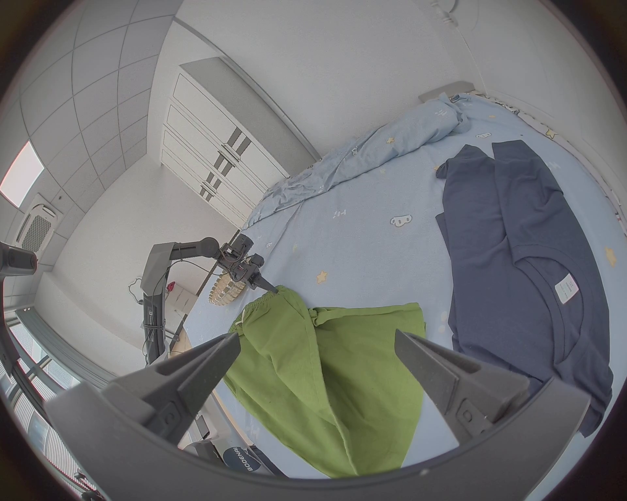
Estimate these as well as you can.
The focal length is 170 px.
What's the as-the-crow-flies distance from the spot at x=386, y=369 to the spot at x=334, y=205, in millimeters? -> 544 mm
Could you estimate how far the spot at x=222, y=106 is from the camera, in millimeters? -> 1025 mm
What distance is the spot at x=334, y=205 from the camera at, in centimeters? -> 62.5 cm
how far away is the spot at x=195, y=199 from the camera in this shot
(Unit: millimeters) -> 2508 mm
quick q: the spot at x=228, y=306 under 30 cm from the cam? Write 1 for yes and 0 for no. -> 0
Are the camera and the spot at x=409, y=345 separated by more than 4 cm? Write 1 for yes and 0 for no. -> 1
